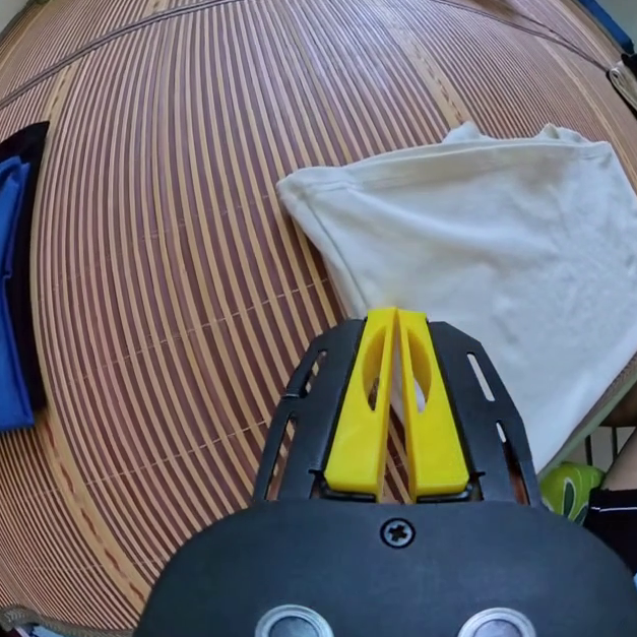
Q: How far does the camera sit from the point at column 578, row 390? Answer in a sentence.
A: In this image, the depth of the point at column 578, row 390 is roughly 0.248 m.
Q: 0.66 m: is the point at column 617, row 203 farther than that from the camera? (yes/no)
A: No.
Q: How far from the camera would you say the point at column 384, row 234 is? Answer in a sentence.
A: The estimated depth of the point at column 384, row 234 from the camera is 0.218 m.
Q: If I drew a straight line from the point at column 177, row 470 to the point at column 617, row 203, how long would it be? Answer in a sentence.
A: The straight-line distance between the point at column 177, row 470 and the point at column 617, row 203 is 0.705 m.
Q: How far does the point at column 177, row 470 lie from the point of view of this shot? Answer in a sentence.
A: In this image, the depth of the point at column 177, row 470 is roughly 0.205 m.
